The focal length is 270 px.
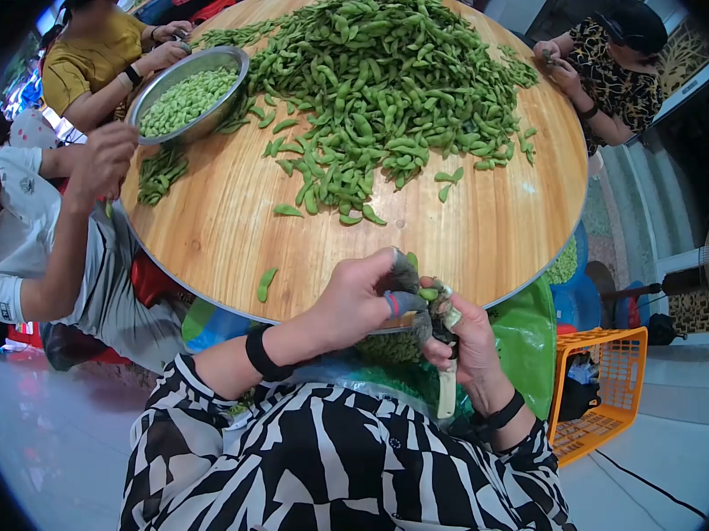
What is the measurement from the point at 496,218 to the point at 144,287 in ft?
3.049

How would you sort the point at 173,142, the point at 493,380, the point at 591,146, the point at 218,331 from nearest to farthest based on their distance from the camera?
the point at 493,380 < the point at 173,142 < the point at 218,331 < the point at 591,146

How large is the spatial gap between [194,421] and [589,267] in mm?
1721

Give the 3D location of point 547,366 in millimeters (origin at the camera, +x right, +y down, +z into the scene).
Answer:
(391, 203, 421)

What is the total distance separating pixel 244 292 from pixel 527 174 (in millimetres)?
509

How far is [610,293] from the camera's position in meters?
0.966

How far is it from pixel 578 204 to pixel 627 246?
4.637 feet

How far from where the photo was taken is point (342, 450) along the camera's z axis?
0.181 metres

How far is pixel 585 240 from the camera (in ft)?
2.498

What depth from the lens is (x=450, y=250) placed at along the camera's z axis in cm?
37.1

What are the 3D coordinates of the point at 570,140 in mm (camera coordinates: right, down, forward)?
(493, -300, 432)

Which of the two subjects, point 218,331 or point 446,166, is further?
point 218,331

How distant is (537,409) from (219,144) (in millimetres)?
767

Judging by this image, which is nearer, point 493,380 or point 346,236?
point 493,380

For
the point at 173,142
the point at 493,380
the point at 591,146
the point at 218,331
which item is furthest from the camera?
the point at 591,146

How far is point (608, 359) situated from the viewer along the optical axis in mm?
537

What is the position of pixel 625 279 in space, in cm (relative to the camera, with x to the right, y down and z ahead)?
(162.8, 5.8, 101.5)

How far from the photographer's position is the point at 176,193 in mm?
367

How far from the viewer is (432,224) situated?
1.231 ft

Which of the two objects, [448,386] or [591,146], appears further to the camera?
[591,146]

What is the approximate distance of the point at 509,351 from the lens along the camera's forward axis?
18.21 inches

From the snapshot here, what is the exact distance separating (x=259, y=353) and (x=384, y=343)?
299mm

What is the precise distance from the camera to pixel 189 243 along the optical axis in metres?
0.353
